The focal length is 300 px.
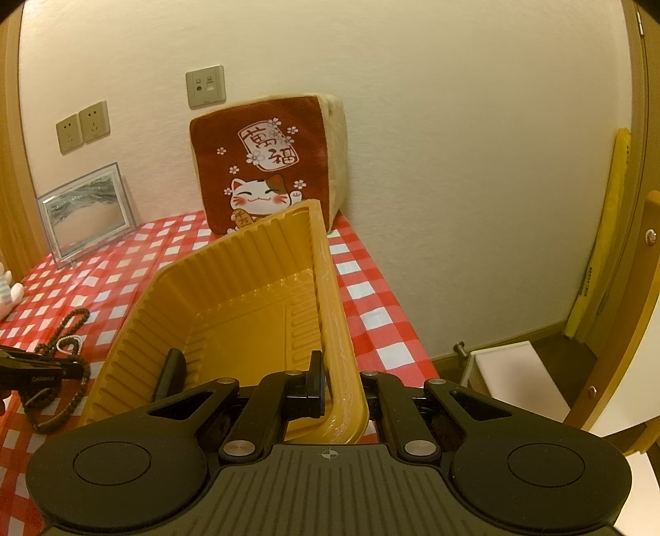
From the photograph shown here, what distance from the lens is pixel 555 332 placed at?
3.910 ft

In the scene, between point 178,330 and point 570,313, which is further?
point 570,313

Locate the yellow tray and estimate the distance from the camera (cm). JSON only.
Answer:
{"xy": [247, 288], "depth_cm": 33.1}

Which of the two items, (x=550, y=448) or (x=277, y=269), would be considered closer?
(x=550, y=448)

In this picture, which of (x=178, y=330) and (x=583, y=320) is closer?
(x=178, y=330)

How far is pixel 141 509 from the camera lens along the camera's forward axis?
0.034 m

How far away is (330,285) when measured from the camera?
0.483ft

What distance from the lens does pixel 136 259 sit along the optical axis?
0.483 m

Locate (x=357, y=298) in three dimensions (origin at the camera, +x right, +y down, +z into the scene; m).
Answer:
(0.030, 0.014, 0.340)

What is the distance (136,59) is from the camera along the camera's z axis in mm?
437

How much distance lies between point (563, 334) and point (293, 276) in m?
1.493

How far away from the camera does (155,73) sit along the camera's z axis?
47.0 cm

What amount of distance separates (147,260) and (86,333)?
19.4cm

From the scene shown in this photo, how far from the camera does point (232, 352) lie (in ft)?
0.766

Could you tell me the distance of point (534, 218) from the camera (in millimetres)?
844

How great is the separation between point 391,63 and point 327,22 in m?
0.174

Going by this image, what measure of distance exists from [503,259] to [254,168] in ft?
2.755

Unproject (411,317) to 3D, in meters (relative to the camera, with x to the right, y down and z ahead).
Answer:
(0.260, 0.101, 0.957)
